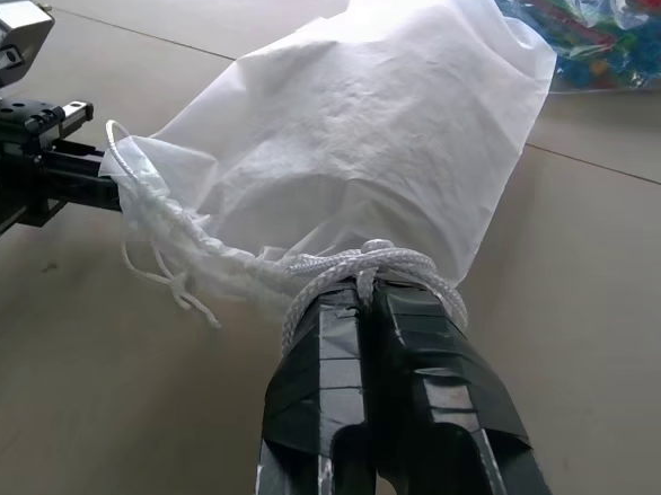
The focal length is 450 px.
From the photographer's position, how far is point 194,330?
19.8 cm

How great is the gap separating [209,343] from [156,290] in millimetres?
41

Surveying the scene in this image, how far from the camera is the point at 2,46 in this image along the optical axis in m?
0.171

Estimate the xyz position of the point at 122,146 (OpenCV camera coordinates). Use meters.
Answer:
(-0.075, -0.036, 0.155)

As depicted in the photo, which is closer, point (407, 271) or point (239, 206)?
point (407, 271)

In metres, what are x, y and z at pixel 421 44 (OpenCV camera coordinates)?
(0.037, -0.085, 0.187)

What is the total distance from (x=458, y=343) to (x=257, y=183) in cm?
8.9

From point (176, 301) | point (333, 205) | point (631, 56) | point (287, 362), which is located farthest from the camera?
point (631, 56)

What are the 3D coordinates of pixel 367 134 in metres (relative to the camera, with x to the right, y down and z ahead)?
(0.012, -0.038, 0.151)

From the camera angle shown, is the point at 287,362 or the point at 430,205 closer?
the point at 287,362

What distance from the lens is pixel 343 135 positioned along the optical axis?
0.153 meters

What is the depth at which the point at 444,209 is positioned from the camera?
5.51 inches

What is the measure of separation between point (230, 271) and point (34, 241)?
17.6 centimetres

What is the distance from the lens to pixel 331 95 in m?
0.165

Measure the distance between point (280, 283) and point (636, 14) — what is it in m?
0.341

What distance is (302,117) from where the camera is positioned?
0.158 metres

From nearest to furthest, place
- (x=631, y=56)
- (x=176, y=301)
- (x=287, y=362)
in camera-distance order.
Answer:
(x=287, y=362) → (x=176, y=301) → (x=631, y=56)

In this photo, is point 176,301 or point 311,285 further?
point 176,301

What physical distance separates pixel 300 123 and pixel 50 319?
0.155 meters

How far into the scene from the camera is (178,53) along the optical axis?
328mm

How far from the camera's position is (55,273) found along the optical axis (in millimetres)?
222

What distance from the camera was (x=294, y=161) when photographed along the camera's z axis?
141mm

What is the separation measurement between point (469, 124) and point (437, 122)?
19mm
